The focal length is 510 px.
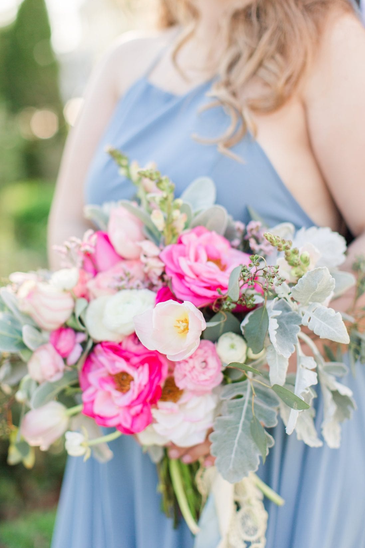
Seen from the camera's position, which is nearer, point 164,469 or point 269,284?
point 269,284

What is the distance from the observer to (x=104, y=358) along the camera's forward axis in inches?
43.0

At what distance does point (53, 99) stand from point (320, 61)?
895 centimetres

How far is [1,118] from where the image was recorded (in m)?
6.30

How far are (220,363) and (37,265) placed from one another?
3027 mm

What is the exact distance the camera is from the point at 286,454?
1.28 meters

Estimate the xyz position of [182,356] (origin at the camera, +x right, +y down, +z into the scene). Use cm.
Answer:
(0, 14, 87)

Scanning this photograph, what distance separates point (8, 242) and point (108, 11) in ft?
32.1

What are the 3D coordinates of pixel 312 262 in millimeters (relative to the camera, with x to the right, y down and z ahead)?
(261, -23, 1028)

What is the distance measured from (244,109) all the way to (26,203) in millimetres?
4373

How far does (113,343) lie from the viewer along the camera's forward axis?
1.09 m

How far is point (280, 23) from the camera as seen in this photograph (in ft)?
4.54

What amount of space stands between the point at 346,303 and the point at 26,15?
9.14 m

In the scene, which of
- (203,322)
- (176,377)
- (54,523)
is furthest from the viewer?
(54,523)

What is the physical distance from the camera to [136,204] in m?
1.24

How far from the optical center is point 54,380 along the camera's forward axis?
1.14 m

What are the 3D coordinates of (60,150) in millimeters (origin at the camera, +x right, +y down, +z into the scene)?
(-2304, -2328, 9635)

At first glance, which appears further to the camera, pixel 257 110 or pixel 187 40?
pixel 187 40

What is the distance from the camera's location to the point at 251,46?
1.42 meters

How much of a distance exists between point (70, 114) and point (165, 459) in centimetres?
926

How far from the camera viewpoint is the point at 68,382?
1.19 m

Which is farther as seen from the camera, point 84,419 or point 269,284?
point 84,419

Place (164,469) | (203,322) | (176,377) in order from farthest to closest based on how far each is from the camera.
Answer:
(164,469) > (176,377) > (203,322)
